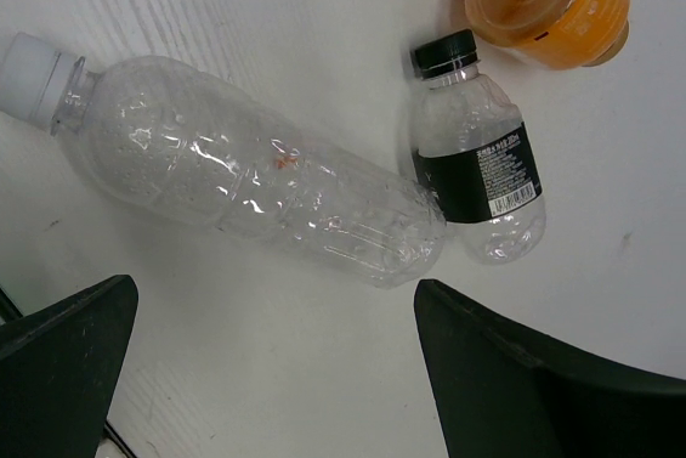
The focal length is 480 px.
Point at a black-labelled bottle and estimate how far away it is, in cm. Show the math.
Location: (474, 158)
Edge pixels: (435, 41), (508, 261)
Size in pixels = sqrt((508 - 435)^2 + (261 - 41)^2) = 232 px
Physical size ≈ 13.2 cm
Depth = focal length * physical size / size in pixels = 480 * 13.2 / 232 = 27.3 cm
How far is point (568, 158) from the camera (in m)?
0.362
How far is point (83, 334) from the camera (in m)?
0.116
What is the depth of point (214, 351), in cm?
27.8
